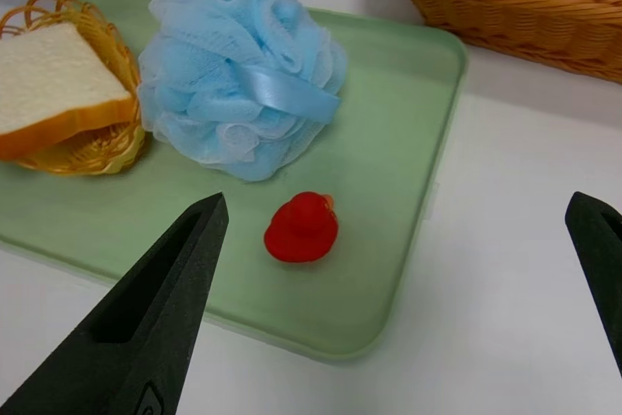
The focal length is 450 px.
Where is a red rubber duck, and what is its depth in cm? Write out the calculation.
Position in the image: (303, 229)
Edge pixels: (268, 227), (338, 227)
Span in the image = 338 - 268 = 70 px
Real span ~ 4.6 cm
Distance = focal length * real span / span in the image = 450 * 4.6 / 70 = 29.6 cm
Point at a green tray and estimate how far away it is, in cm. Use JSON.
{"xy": [83, 222], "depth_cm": 33.7}
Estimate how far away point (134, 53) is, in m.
0.397
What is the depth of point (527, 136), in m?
0.323
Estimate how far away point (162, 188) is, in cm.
34.0
